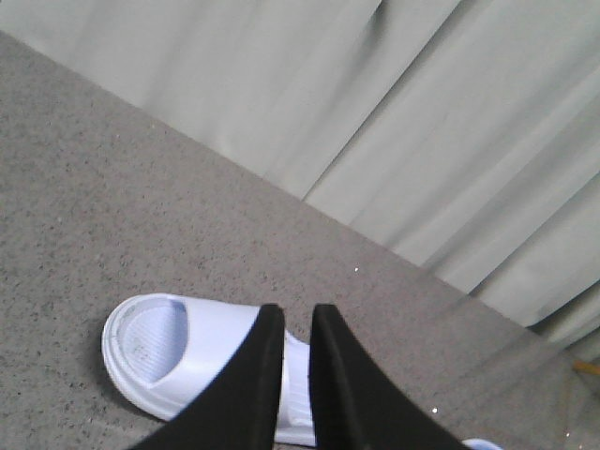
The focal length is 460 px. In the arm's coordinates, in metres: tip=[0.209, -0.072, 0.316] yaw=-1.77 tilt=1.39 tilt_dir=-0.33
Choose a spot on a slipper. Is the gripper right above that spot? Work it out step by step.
Slipper: at (167, 342)
Going straight down, the gripper lands: below the image
Offset right in the image ≈ 0.031 m
Offset up in the image ≈ 0.145 m
Image right, in the arm's axes = (cos(yaw), sin(yaw)) = (cos(-1.77), sin(-1.77)) = (-0.198, -0.980)
Image up, in the arm's axes = (-sin(yaw), cos(yaw)) = (0.980, -0.198)
Move = offset right × image right + offset up × image up = 0.031 × (-0.198, -0.980) + 0.145 × (0.980, -0.198) = (0.136, -0.059) m
New position = tip + move = (0.209, -0.072) + (0.136, -0.059) = (0.345, -0.131) m
Length of the move = √(0.136² + (-0.059)²) = 0.148 m
Lined up (within 0.02 m)? 0.148 ≥ 0.02, so no
